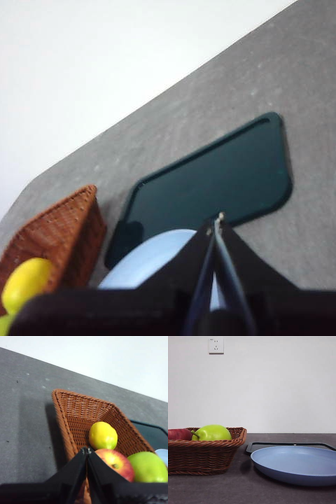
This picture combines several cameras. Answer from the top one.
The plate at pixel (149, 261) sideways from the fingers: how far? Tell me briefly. It's 2.8 inches to the left.
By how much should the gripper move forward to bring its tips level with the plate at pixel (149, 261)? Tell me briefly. The plate at pixel (149, 261) is 7.0 inches ahead.
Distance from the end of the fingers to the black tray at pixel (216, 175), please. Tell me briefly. 10.8 inches from the fingertips.
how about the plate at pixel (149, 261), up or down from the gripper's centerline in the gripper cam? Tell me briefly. Nudge it down.
